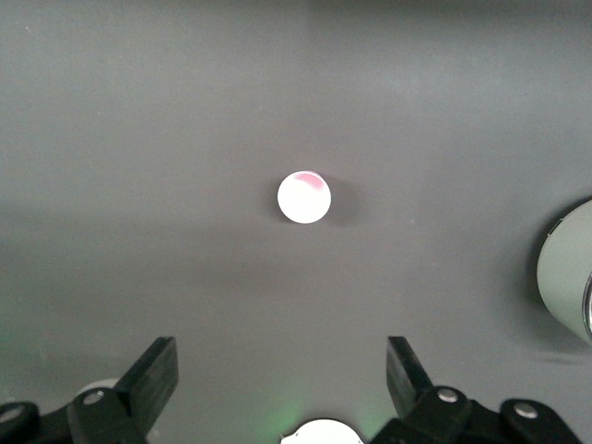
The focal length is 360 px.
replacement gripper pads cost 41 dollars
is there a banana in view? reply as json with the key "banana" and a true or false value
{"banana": false}
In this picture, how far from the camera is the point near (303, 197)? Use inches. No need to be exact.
22
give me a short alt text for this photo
a robot gripper's black fingers over a grey surface with a small white round object in the middle and a pale rounded object at the right edge.
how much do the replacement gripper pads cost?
41 dollars
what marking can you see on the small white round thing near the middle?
it has a pink patch near its top edge.
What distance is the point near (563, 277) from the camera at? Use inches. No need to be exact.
20
